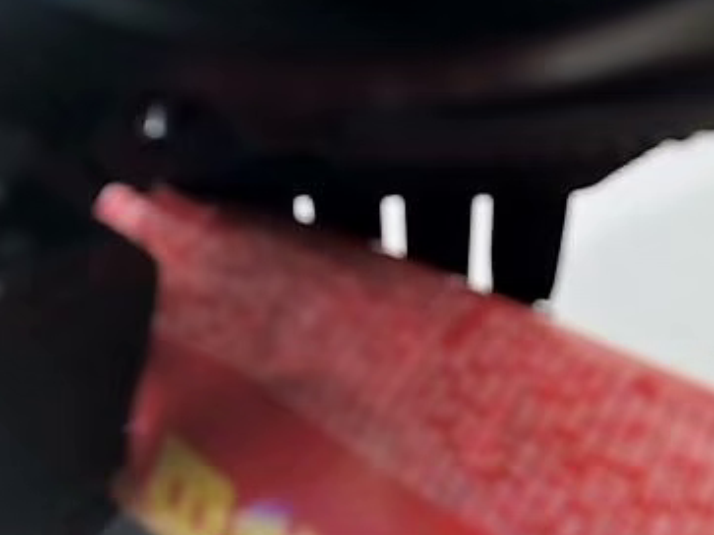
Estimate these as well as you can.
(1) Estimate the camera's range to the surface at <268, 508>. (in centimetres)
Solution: About 7.4 cm.
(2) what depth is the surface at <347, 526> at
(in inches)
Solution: I'd estimate 2.7 in.
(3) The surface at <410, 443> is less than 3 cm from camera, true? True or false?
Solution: False.
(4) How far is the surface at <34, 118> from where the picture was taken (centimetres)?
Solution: It's roughly 5.9 cm from the lens.
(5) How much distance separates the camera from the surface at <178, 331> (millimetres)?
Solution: Looks like 87 mm.
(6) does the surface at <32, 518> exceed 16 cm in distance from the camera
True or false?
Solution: False.
